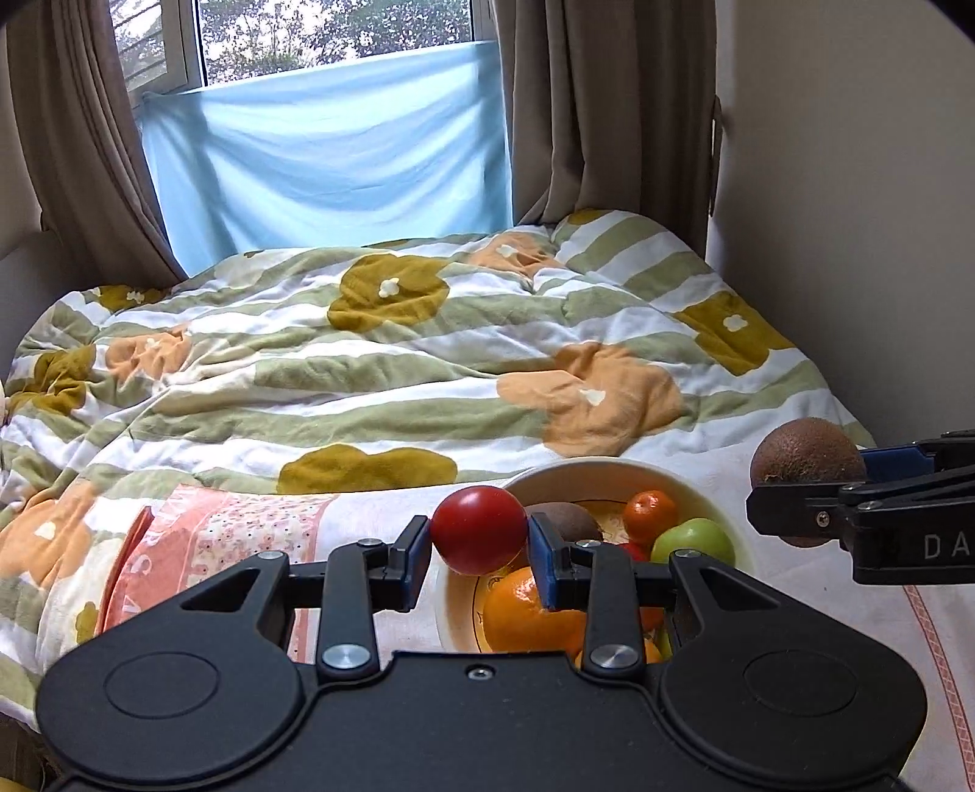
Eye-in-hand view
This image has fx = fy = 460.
<question>First claim: the green apple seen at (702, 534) is nearer the camera than the small red tomato seen at (479, 526). Second claim: the small red tomato seen at (479, 526) is nearer the camera than the green apple. Which is true, the first claim or the second claim?</question>
<answer>the second claim</answer>
<question>If the camera turned away from the green apple by mistake, from which edge of the view would the green apple leave, right or left?</question>
<answer>right</answer>
<question>If a radar at the camera scanned the scene, which of the green apple or the small red tomato seen at (479, 526) would give the shorter echo delay?</question>
<answer>the small red tomato</answer>
<question>To find the small red tomato seen at (479, 526) in the image after spotting the green apple, should I look left or right?</question>
<answer>left</answer>
